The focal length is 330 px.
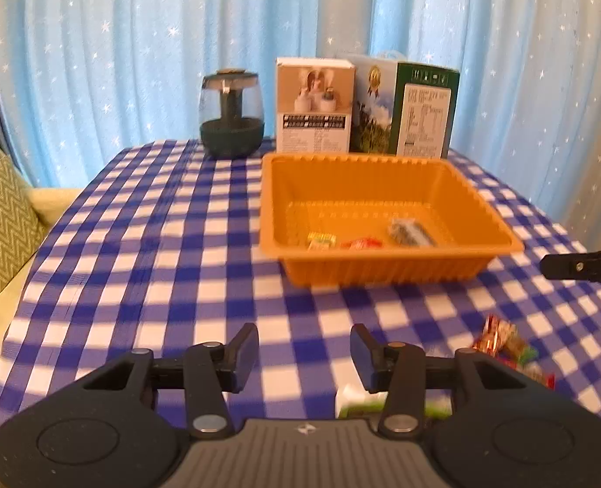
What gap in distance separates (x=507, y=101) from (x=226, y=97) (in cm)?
75.3

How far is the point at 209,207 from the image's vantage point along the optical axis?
0.44 m

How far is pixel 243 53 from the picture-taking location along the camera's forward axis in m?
0.74

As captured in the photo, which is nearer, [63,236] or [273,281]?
[273,281]

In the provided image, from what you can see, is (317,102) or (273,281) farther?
(317,102)

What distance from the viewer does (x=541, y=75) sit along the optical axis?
644mm

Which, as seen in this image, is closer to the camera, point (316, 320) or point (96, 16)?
point (316, 320)

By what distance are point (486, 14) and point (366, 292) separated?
860 mm

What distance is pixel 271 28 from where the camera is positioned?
0.73 m

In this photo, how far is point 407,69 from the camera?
0.43 meters

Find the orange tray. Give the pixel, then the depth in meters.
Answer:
(385, 276), 0.320 meters

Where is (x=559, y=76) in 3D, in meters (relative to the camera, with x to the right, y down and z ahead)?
(0.746, -0.494, 0.623)

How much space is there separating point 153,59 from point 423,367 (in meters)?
0.99

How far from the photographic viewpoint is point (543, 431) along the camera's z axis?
4.5 cm

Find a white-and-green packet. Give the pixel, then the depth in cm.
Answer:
(354, 400), 19.1 cm

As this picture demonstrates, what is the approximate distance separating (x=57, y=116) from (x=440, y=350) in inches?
50.83

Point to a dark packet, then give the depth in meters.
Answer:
[411,232], 0.367 meters

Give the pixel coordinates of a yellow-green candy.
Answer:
(321, 240)

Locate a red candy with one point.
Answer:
(360, 243)

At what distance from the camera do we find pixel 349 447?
2.07 inches

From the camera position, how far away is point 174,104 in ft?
2.75

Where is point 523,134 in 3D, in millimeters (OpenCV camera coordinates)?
(657, -331, 764)
